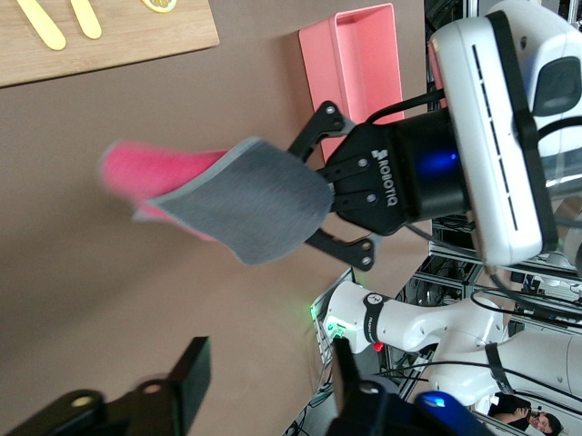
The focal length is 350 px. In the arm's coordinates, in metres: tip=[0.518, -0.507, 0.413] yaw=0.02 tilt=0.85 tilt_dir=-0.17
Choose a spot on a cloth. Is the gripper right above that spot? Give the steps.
Cloth: at (245, 201)
Where the gripper would land: (35, 224)
Gap right in the image ≈ 0.038 m
Gap up in the image ≈ 0.062 m
Image right, in the arm's axes = (cos(yaw), sin(yaw)) = (cos(0.02), sin(0.02)) = (1.000, 0.020)
Image up, in the arm's axes = (-sin(yaw), cos(yaw)) = (-0.020, 1.000)
Move = gap right × image right + gap up × image up = 0.038 × (1.000, 0.020) + 0.062 × (-0.020, 1.000) = (0.037, 0.063) m
New position = tip + move = (0.518, -0.507) + (0.037, 0.063) = (0.555, -0.444) m
Distance to move = √(0.037² + 0.063²) = 0.073 m
Lined up (within 0.02 m)? 0.073 ≥ 0.02, so no
